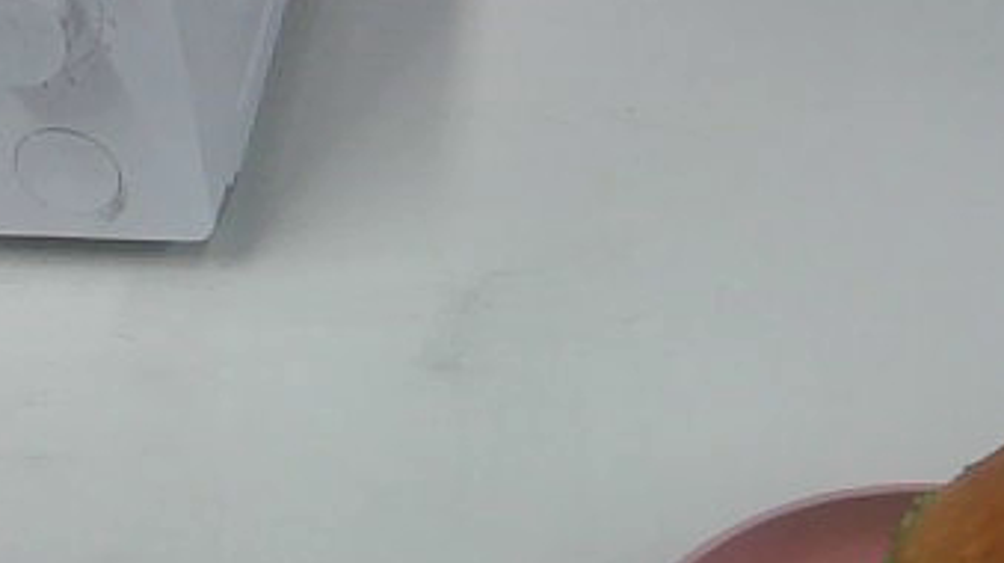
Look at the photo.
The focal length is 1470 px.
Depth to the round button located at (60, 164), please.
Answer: approximately 50 centimeters
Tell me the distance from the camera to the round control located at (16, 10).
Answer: approximately 44 centimeters
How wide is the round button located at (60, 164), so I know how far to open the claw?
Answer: approximately 4 centimeters
